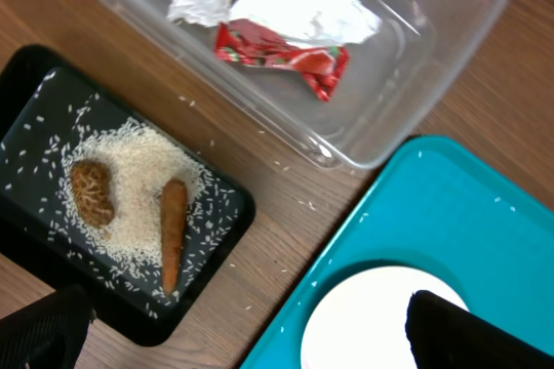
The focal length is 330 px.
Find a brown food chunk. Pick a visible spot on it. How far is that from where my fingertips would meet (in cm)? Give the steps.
Where the fingertips would meet: pixel (246, 303), depth ≈ 9.5 cm
Brown food chunk: pixel (89, 173), depth ≈ 32.1 cm
Forward = object depth − fingertip depth = 32.1 − 9.5 = 22.6 cm
Right of the fingertips ≈ -15.3 cm
Down from the fingertips ≈ -4.5 cm
Distance = √(forward² + right² + down²) = √(22.6² + (-15.3)² + (-4.5)²) = 27.7 cm
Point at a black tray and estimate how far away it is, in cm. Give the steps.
Location: (41, 88)
Edges: (35, 275), (145, 120)
Apparent size = √((145 − 35)² + (275 − 120)²) = 190 px
True size ≈ 18.9 cm
Distance = focal length × true size ÷ apparent size = 330 × 18.9 ÷ 190 = 32.8 cm
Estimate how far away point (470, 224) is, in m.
0.364
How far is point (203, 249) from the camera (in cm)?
35.6
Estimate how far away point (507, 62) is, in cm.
35.5
